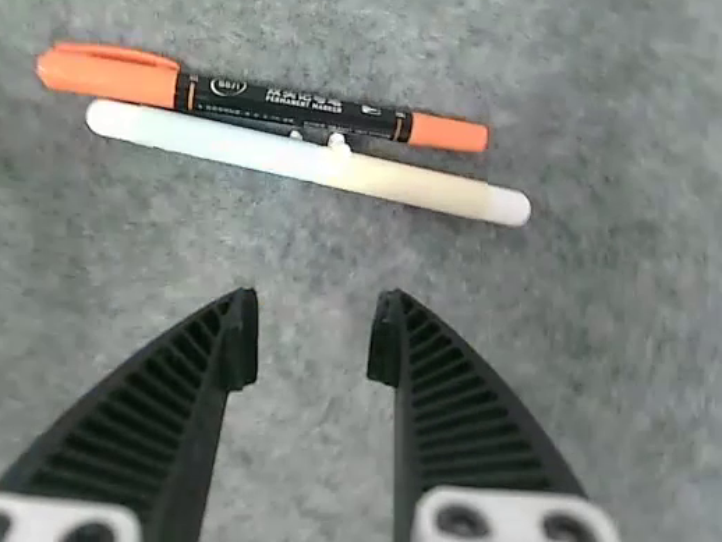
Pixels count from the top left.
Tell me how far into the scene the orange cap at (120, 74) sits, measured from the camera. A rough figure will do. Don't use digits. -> Eight inches.
